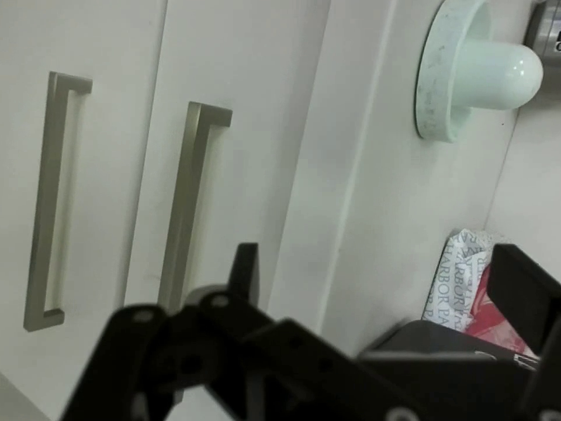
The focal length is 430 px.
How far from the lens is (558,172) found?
2.479 feet

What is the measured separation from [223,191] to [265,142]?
54 millimetres

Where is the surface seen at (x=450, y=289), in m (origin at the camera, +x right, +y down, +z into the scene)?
(0.215, 0.100, 0.537)

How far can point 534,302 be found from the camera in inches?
5.02

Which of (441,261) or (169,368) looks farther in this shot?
(441,261)

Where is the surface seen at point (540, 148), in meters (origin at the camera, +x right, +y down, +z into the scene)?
(0.473, -0.113, 0.768)

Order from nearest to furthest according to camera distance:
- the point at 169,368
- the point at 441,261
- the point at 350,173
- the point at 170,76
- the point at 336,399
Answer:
1. the point at 336,399
2. the point at 169,368
3. the point at 350,173
4. the point at 170,76
5. the point at 441,261

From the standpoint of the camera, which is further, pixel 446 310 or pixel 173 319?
pixel 446 310

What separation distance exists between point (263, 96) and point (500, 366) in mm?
248

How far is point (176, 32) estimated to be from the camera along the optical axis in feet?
1.168

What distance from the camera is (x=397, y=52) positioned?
0.814 ft

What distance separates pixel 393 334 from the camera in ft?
1.403

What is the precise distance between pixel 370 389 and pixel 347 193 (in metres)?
0.179

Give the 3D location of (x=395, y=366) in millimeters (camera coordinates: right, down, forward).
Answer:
(25, 34, 93)

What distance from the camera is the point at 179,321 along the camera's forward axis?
4.53 inches

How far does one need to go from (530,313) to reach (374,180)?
152mm

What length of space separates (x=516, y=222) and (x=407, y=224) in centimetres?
55.1

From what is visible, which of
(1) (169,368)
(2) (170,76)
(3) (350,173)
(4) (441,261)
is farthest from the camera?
(4) (441,261)

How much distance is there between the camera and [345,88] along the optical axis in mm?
244

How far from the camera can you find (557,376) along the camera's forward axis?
7.8cm

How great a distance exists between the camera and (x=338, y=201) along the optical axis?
250 mm

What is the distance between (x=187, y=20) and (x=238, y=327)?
12.30 inches

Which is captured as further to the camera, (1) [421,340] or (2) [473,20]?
(1) [421,340]
